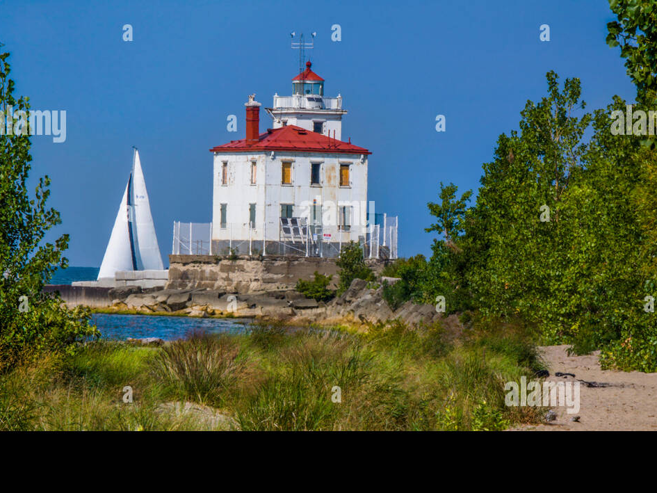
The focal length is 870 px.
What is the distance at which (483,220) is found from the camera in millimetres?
27889

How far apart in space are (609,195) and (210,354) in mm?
11159

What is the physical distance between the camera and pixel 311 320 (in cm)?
4986

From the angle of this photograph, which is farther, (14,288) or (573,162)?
(573,162)

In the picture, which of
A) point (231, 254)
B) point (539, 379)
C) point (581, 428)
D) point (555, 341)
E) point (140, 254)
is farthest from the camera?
point (140, 254)

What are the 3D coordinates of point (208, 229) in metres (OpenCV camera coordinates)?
(-8.19, -1.14, 59.24)

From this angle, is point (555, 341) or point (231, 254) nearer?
point (555, 341)

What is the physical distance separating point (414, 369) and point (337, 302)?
36214 mm

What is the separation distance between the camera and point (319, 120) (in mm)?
65823

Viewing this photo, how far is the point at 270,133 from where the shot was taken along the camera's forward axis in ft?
202

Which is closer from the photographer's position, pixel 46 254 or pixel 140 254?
pixel 46 254

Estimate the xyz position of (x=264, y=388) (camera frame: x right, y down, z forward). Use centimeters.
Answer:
(-79, 175, 1074)

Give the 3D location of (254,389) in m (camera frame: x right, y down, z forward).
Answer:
(-0.93, 1.80, 11.00)

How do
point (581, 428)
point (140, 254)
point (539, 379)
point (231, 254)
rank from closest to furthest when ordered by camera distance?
point (581, 428)
point (539, 379)
point (231, 254)
point (140, 254)

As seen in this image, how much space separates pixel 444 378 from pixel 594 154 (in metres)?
16.8

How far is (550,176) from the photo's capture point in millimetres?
26621

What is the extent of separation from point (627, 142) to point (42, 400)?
16.0 m

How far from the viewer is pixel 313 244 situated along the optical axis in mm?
57544

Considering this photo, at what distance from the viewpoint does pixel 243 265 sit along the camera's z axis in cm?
5646

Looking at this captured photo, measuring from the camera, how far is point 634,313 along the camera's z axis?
1736cm

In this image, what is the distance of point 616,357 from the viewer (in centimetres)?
1864

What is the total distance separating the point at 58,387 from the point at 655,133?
7.75m

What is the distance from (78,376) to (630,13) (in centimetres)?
916
